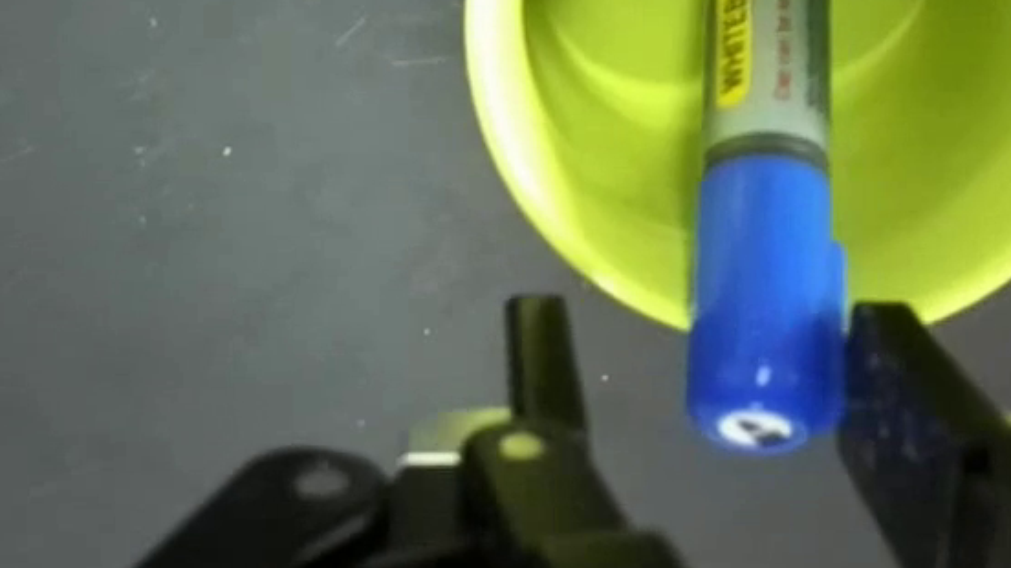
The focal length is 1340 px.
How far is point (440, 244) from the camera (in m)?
0.289
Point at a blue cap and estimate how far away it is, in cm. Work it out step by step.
Location: (764, 338)
Endpoints: (762, 450), (774, 154)
Span in pixels = sqrt((774 - 762)**2 + (450 - 154)**2) = 296 px
True span ~ 4.0 cm
Distance from the camera = focal length * true span / span in pixels = 1340 * 4.0 / 296 = 18.1 cm
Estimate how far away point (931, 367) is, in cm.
14.6
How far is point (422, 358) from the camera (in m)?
0.299
